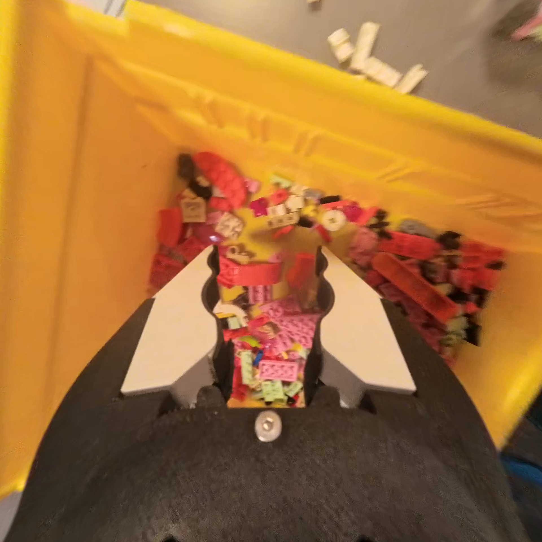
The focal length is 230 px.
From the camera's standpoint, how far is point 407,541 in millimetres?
37

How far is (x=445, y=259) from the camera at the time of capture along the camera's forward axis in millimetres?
174

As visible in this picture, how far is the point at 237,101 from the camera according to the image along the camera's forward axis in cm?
9.0

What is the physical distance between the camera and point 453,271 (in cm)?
17.3

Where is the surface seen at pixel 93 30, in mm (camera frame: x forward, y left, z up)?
(78, 61, 82)

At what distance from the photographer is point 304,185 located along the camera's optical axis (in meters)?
0.165

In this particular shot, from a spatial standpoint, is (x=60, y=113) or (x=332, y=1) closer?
(x=60, y=113)

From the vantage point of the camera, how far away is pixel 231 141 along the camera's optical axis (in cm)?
12.8

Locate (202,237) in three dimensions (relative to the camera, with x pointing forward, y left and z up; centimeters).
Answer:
(17.4, 5.3, 2.6)

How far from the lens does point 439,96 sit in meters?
0.158

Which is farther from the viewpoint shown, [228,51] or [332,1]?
[332,1]

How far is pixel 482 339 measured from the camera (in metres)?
0.173

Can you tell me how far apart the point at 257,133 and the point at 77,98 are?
0.072m

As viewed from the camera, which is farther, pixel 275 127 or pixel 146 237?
pixel 146 237

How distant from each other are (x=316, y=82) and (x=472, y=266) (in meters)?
0.181

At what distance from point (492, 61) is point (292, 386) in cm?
27.8

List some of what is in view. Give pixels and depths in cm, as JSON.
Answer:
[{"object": "yellow bin", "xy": [88, 176], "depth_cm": 10.4}]

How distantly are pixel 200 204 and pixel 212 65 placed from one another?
0.326 feet
